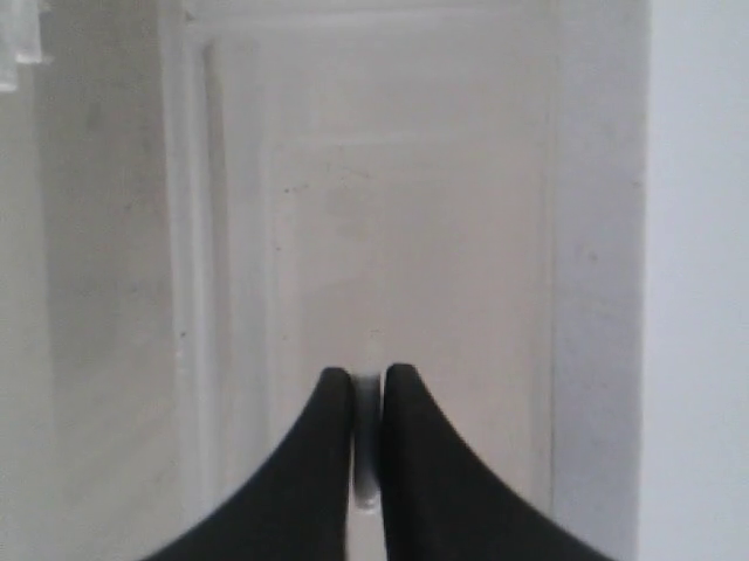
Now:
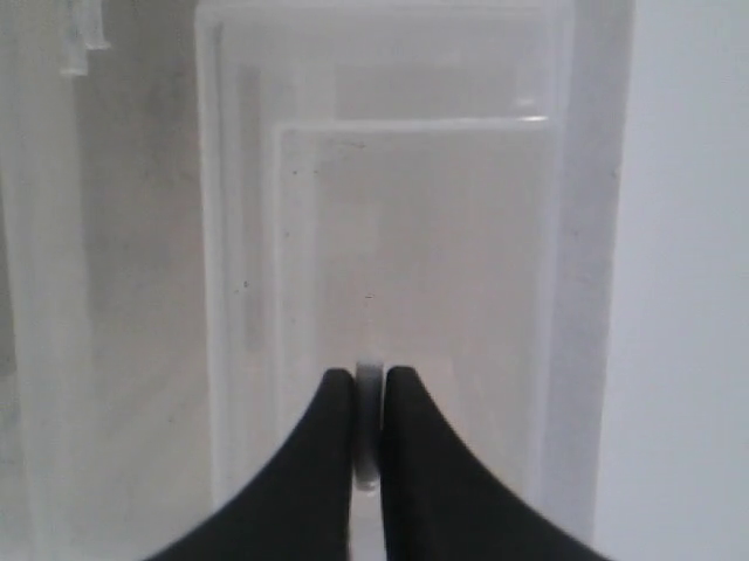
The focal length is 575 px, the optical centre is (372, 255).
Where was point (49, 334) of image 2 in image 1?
out of view
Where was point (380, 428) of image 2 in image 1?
on the gripper
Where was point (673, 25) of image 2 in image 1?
out of view
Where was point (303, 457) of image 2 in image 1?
on the gripper
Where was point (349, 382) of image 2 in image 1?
on the gripper
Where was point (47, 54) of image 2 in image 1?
out of view
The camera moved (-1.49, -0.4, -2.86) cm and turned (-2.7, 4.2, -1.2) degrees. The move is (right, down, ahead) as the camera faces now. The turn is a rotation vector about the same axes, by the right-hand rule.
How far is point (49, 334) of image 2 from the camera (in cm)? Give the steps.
Same point in image 1: out of view, so can't triangulate
Depth ≈ 16.0 cm
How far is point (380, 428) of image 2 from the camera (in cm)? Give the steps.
Same point in image 1: it moves with the camera, so can't triangulate
Depth ≈ 9.7 cm
